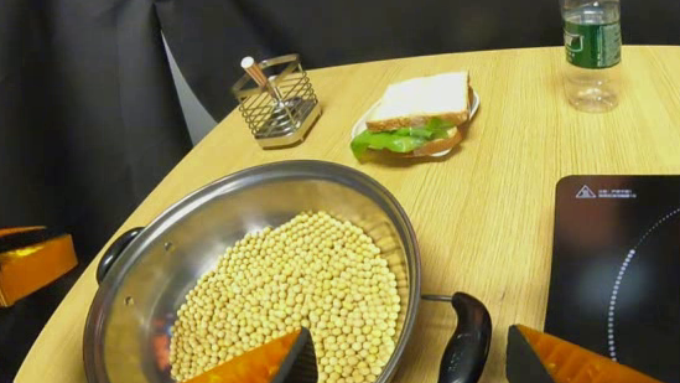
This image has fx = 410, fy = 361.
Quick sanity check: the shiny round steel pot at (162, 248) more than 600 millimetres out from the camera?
No.
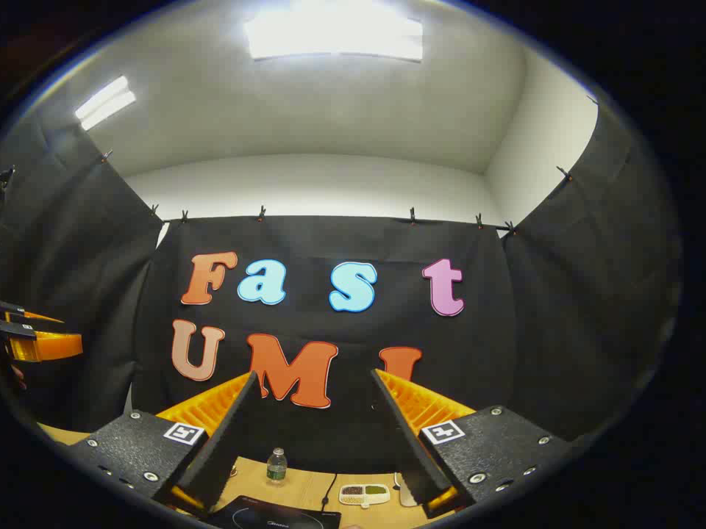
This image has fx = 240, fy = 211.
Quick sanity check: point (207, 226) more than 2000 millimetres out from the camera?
No.
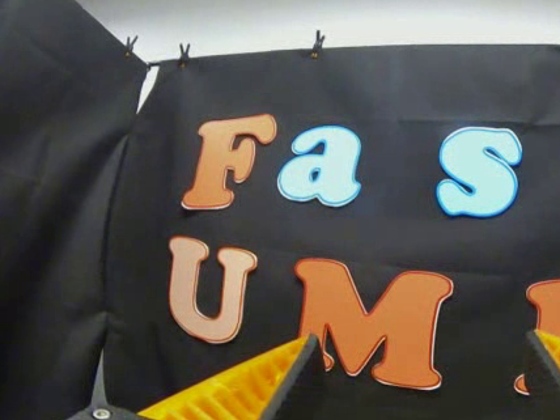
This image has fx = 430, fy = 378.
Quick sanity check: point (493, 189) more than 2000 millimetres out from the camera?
No.
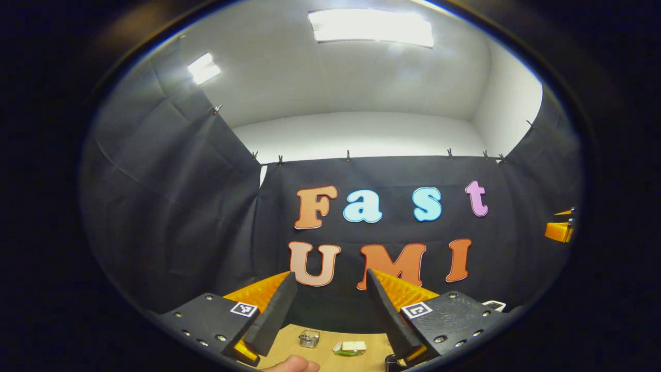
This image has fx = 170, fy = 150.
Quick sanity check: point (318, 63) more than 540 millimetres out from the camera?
Yes.
